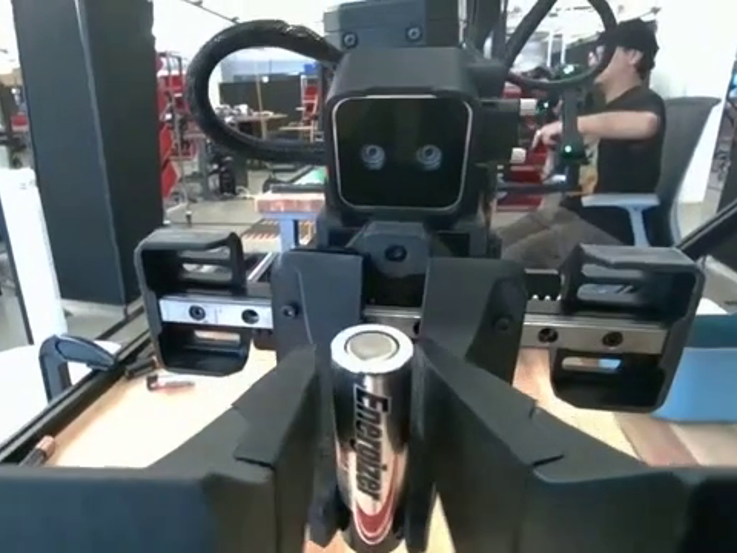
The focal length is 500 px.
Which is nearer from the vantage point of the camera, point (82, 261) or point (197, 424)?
point (197, 424)

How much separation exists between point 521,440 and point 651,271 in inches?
4.56

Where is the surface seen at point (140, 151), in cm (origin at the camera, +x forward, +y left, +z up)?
(293.3, 139.6, 76.5)

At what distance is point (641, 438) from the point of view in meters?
0.433

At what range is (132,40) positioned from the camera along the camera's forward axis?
278.4cm

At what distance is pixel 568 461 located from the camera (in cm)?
6.1

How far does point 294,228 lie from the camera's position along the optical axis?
1706 mm

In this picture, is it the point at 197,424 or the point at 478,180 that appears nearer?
the point at 478,180

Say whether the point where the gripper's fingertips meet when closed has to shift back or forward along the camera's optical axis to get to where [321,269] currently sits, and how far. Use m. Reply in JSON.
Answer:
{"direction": "forward", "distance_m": 0.039}

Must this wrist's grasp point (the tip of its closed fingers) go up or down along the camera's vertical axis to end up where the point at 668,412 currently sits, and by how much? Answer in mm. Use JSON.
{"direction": "down", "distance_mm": 98}

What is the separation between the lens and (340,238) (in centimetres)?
17.6

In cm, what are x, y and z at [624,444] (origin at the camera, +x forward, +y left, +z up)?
(42.7, -21.1, -14.0)

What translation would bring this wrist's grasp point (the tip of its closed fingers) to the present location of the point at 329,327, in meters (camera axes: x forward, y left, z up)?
(0.032, 0.013, 0.005)

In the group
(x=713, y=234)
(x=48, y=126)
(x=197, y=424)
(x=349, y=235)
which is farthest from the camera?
(x=48, y=126)

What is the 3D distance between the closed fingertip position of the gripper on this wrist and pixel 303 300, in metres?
0.044

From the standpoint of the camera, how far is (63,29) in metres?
2.428

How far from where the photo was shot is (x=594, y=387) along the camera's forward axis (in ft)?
0.579

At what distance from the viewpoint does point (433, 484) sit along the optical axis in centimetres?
9.9

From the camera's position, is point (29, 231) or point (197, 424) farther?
point (29, 231)

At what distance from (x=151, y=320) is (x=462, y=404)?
5.34 inches

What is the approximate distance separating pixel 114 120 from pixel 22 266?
3.476 feet

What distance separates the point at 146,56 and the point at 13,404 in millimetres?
2736

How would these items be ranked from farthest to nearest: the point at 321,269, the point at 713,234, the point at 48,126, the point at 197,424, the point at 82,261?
the point at 82,261, the point at 48,126, the point at 713,234, the point at 197,424, the point at 321,269

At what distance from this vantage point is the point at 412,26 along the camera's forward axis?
0.649 feet

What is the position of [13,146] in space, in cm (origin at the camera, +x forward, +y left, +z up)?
(345.1, 262.7, 96.1)

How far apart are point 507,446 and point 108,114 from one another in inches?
121.31

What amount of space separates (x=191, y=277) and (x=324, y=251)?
0.193 feet
